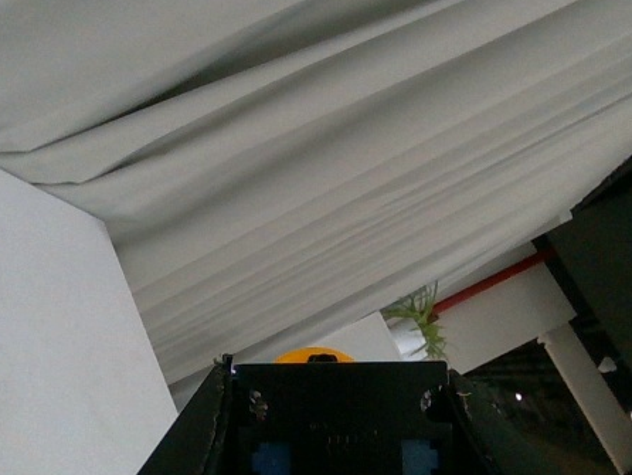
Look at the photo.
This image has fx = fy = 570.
Input: Estimate how far from the lens the surface at 108,44 is. Report lengths in millimetres.
Output: 562 mm
Input: Could you estimate how far the surface at 505,78 is from the camera (millimetres)?
Output: 954 mm
Input: Is distance camera to the surface at 131,67 smaller than 1000 mm?
Output: Yes
Input: Is distance camera to the surface at 288,44 smaller than 1000 mm?
Output: Yes
Input: Is distance camera to the surface at 325,102 smaller than 300 mm?
Output: No
Input: Tell me if the surface at 421,156 is nearer to the camera than 2000 mm.
Output: Yes
Input: Can you measure the surface at 505,78 to the surface at 417,125 (millimetres)?
Output: 160 mm
Input: What's the distance to the surface at 417,125 from the camera position (millimetres)?
Output: 966 mm
